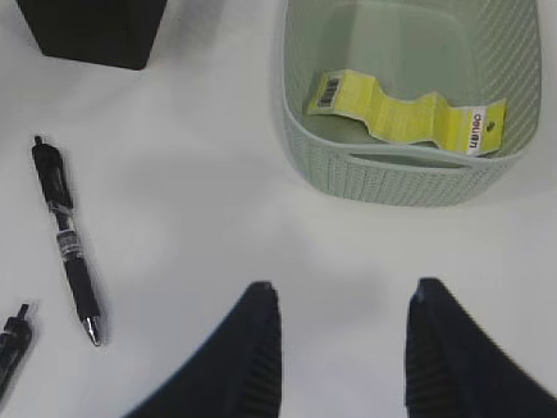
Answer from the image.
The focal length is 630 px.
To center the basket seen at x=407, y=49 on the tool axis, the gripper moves 6 cm right and 5 cm down.
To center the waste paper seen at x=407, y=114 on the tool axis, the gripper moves 5 cm right and 8 cm down.
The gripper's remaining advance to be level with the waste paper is 32 cm.
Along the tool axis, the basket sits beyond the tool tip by 38 cm.
